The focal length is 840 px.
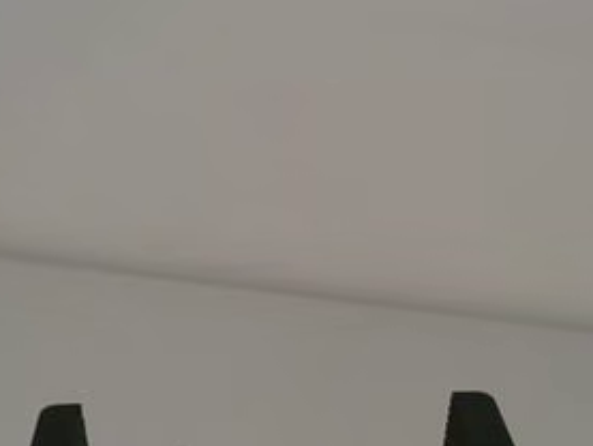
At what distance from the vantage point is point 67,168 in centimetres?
48.9

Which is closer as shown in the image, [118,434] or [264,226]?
[118,434]

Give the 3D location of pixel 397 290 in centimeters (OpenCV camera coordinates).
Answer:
(5.5, 3.8, 47.1)

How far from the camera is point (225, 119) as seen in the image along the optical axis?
1.478 feet

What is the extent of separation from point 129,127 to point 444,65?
0.561ft

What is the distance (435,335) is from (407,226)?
60 millimetres

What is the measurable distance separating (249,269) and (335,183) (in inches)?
2.99

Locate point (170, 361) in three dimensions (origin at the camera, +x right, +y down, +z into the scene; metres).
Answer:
(-0.063, 0.069, 0.412)

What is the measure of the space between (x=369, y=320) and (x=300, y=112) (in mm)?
115

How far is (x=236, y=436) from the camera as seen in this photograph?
1.162 ft

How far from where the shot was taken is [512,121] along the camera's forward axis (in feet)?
1.370

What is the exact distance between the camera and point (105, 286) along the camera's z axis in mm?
486

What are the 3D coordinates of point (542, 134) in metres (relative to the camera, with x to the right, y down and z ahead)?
(0.116, -0.041, 0.417)

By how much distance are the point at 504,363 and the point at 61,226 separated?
0.889 ft

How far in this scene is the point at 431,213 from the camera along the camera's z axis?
0.447 meters

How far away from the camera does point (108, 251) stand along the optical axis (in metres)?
0.508

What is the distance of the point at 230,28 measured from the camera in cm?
42.9

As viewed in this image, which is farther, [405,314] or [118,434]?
[405,314]

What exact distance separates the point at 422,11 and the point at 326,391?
18.0cm

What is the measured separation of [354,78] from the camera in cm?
42.5
